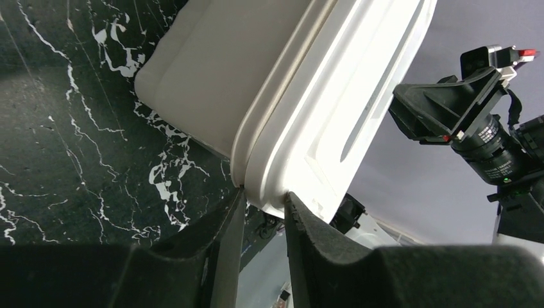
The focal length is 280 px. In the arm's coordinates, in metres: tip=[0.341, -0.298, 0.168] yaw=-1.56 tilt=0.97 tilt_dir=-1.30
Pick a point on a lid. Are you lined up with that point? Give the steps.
Lid: pixel (312, 120)
Going straight down, the gripper lands at: (108, 111)
Offset right in the image ~ 0.023 m
Offset up in the image ~ 0.037 m (measured parallel to the ground, though from here the point appears below the landing spot)
Image right, in the arm's axes = (cos(yaw), sin(yaw)) = (cos(-1.56), sin(-1.56)) = (0.011, -1.000)
Image up, in the arm's axes = (-sin(yaw), cos(yaw)) = (1.000, 0.011)
Move = offset right * image right + offset up * image up = 0.023 * (0.011, -1.000) + 0.037 * (1.000, 0.011) = (0.037, -0.023) m
New position = tip + move = (0.341, -0.298) + (0.037, -0.023) = (0.378, -0.321) m
Distance to move = sqrt(0.037**2 + (-0.023)**2) = 0.044 m
Lined up (within 0.02 m)? 0.044 >= 0.02, so no
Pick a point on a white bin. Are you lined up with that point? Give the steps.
White bin: pixel (271, 75)
Going straight down, the gripper lands at: (108, 111)
Offset right in the image ~ 0.024 m
Offset up in the image ~ 0.054 m
Image right, in the arm's axes = (cos(yaw), sin(yaw)) = (cos(-1.56), sin(-1.56)) = (0.011, -1.000)
Image up, in the arm's axes = (-sin(yaw), cos(yaw)) = (1.000, 0.011)
Move = offset right * image right + offset up * image up = 0.024 * (0.011, -1.000) + 0.054 * (1.000, 0.011) = (0.054, -0.023) m
New position = tip + move = (0.341, -0.298) + (0.054, -0.023) = (0.395, -0.321) m
Distance to move = sqrt(0.054**2 + (-0.023)**2) = 0.059 m
Lined up (within 0.02 m)? 0.059 >= 0.02, so no
